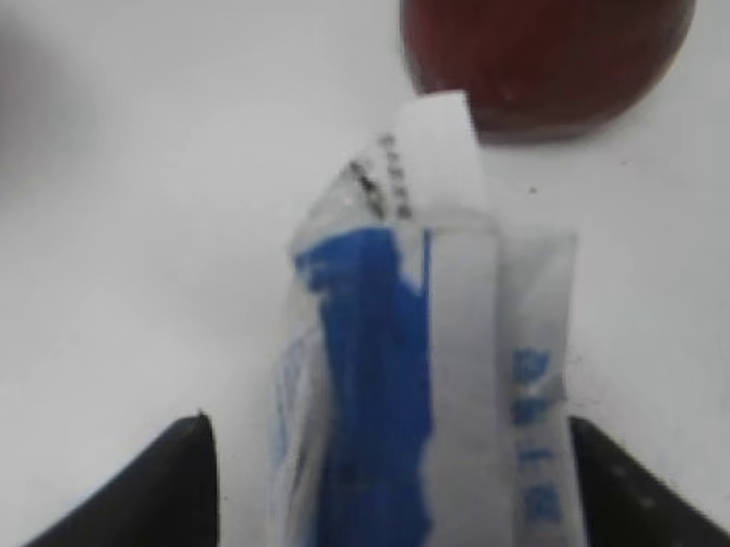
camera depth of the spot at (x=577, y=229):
0.192 metres.
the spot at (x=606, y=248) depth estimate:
0.191 metres.
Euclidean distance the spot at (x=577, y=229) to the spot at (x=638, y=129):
0.034 metres.
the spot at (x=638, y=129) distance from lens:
0.202 metres.
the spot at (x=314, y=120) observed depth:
0.190 metres.
